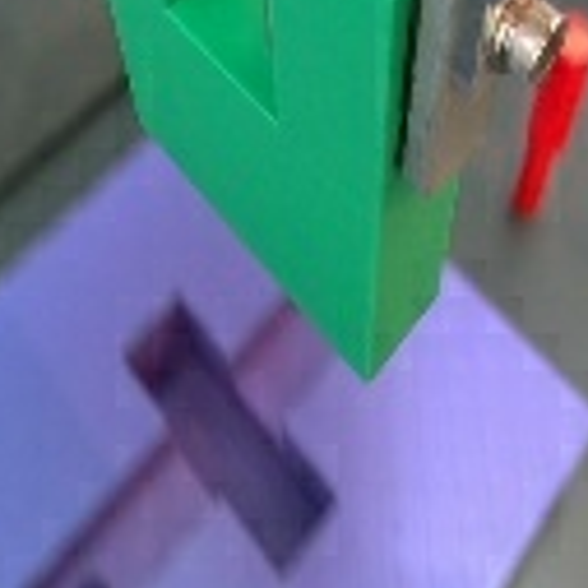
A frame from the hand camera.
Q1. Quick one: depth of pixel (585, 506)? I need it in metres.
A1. 0.350 metres

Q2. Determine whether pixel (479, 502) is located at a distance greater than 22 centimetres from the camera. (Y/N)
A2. Y

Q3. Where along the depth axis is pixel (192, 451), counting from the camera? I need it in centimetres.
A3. 33.3 centimetres

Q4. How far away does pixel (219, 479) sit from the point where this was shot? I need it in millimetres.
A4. 328 millimetres

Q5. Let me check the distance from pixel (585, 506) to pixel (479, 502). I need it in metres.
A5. 0.085 metres

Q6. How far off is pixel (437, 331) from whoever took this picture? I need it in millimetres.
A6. 327 millimetres

